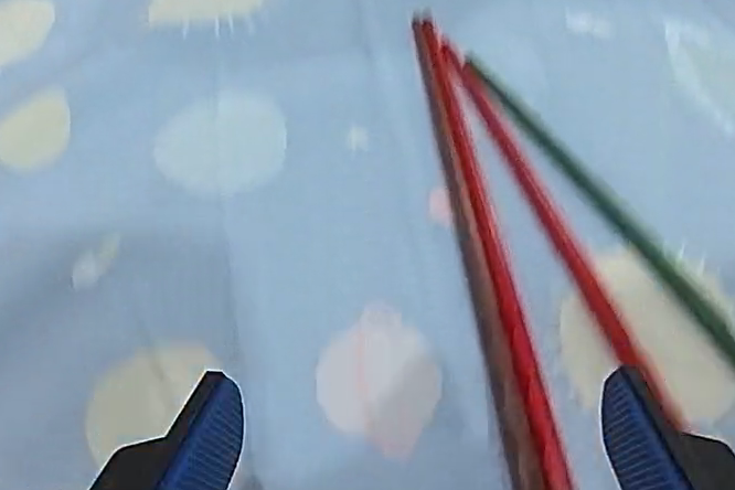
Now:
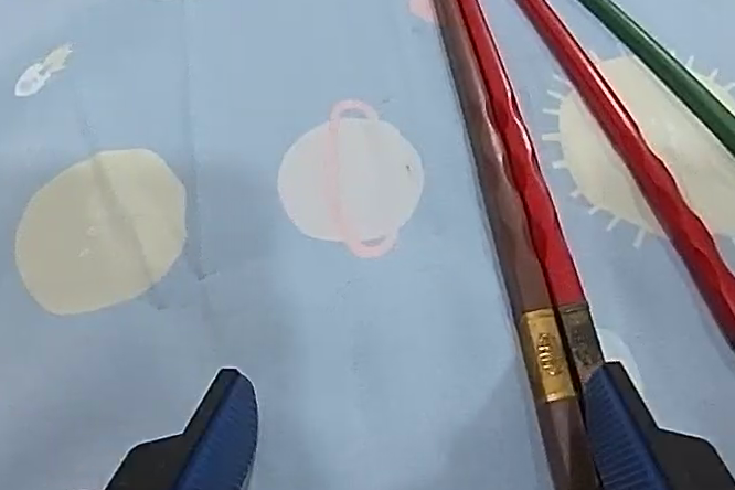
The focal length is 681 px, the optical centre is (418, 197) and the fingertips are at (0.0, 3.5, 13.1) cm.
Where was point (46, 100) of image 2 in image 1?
[100, 291]
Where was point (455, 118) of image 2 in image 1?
[470, 327]
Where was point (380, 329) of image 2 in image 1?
out of view
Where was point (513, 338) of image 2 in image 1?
out of view
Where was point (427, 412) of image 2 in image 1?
out of view
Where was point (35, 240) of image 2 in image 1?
[103, 425]
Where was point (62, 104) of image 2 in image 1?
[114, 294]
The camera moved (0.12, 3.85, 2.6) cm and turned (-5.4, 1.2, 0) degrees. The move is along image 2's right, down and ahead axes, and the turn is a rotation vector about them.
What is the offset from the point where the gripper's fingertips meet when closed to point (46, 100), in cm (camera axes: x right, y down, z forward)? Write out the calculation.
Same point in image 1: (100, 291)
Lens distortion: too large to triangulate
Estimated depth ≈ 17.1 cm
Right of the camera ≈ -10.5 cm
Down from the camera ≈ -2.7 cm
From the fingertips = (right, down, depth) - fingertips = (-10.5, -2.7, 17.1) - (0.0, 3.5, 13.1) = (-10.5, -6.2, 4.0) cm
Would closing now pinch that exact spot? no
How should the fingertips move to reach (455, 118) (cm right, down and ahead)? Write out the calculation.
Same point in image 1: (470, 327)
Lens distortion: small
Without the rotation = (470, 327) rotated by (5.4, -1.2, 0) degrees = (455, 261)
Shift in y = 261 - 118 = 143 px
Pixels from centre = 261 - 197 = 64 px
Depth = (focal length * move down - pixels from centre * move ahead) / shift = (681 * 3.85 - 64 * 2.6) / 143 = (2621.85 - 166.4) / 143 = 2455.45 / 143 = 17.2 cm
Right of the camera = (x - centre x) * depth / focal length = (455 - 418) * 17.2 / 681 = 0.9 cm
Down from the camera = (y - centre y) * depth / focal length = (118 - 197) * 17.2 / 681 = -2.0 cm
From the fingertips = (right, down, depth) - fingertips = (0.9, -2.0, 17.2) - (0.0, 3.5, 13.1) = (0.9, -5.5, 4.1) cm
Would closing now pinch that exact spot? no
